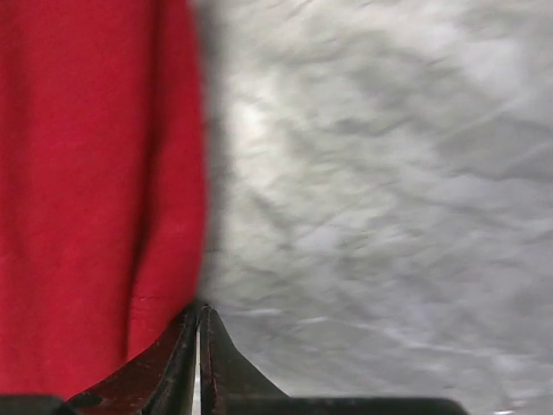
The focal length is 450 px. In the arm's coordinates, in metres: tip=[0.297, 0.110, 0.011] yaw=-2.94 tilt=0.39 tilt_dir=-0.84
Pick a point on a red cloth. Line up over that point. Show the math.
Red cloth: pixel (24, 180)
Where the gripper would land: (198, 316)
Offset right in the image ~ -0.042 m
Offset up in the image ~ 0.051 m
Image right, in the arm's axes = (cos(yaw), sin(yaw)) = (cos(-2.94), sin(-2.94)) = (-0.980, -0.200)
Image up, in the arm's axes = (-sin(yaw), cos(yaw)) = (0.200, -0.980)
Move = offset right * image right + offset up * image up = -0.042 * (-0.980, -0.200) + 0.051 * (0.200, -0.980) = (0.051, -0.042) m
New position = tip + move = (0.297, 0.110) + (0.051, -0.042) = (0.348, 0.068) m
Length of the move = sqrt(0.051**2 + (-0.042)**2) = 0.066 m
Lined up before moving (within 0.02 m)? 0.066 >= 0.02, so no
